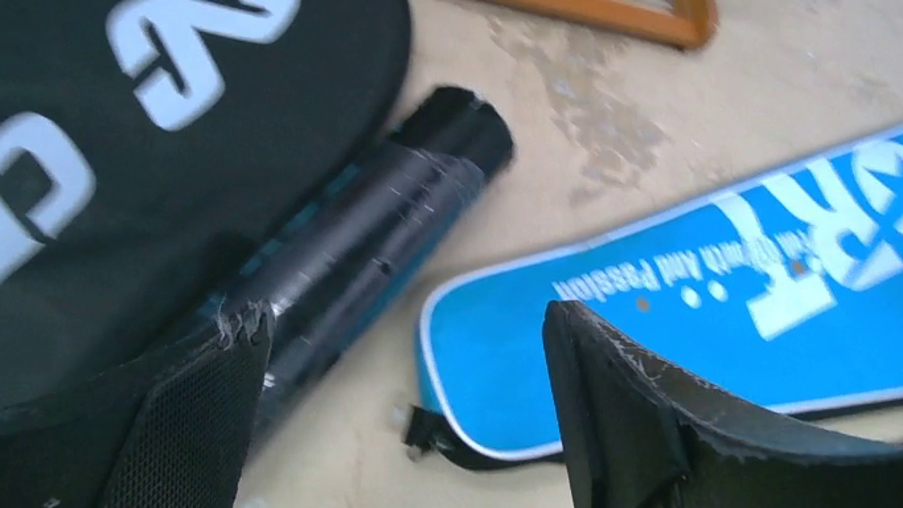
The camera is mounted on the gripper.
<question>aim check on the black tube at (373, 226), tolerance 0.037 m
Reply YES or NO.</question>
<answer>NO</answer>
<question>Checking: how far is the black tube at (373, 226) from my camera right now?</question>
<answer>0.275 m</answer>
